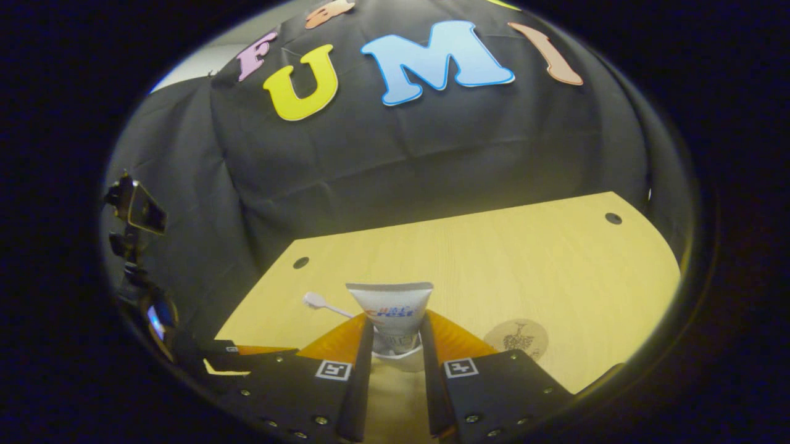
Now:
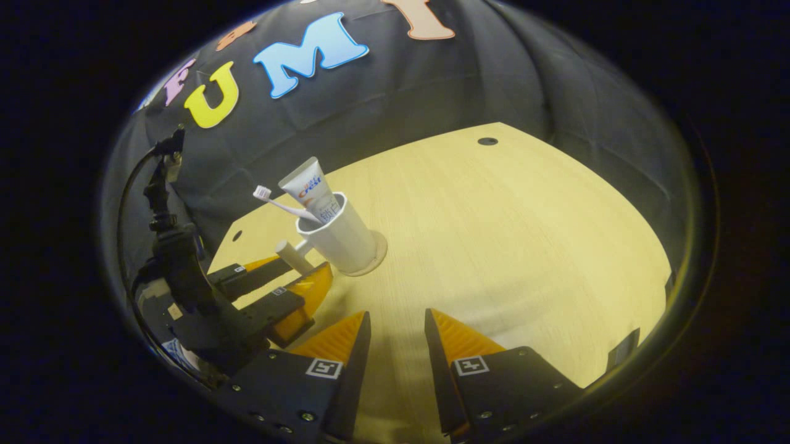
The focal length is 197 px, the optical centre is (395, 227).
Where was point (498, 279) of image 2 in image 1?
out of view
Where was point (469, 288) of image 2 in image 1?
out of view
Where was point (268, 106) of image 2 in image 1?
[375, 113]
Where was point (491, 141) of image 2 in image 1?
[616, 219]
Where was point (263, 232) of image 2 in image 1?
[344, 276]
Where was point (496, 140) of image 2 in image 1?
[620, 219]
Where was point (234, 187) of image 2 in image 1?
[308, 199]
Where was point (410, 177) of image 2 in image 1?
[554, 252]
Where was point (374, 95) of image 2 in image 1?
[513, 137]
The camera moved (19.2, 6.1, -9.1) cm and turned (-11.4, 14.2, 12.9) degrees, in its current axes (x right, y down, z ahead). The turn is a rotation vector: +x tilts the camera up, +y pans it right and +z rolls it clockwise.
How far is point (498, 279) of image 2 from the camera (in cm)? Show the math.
Same point in image 1: out of view, so can't triangulate
Estimated depth: about 21.9 cm
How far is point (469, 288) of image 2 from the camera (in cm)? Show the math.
Same point in image 1: out of view, so can't triangulate
Estimated depth: about 22.5 cm
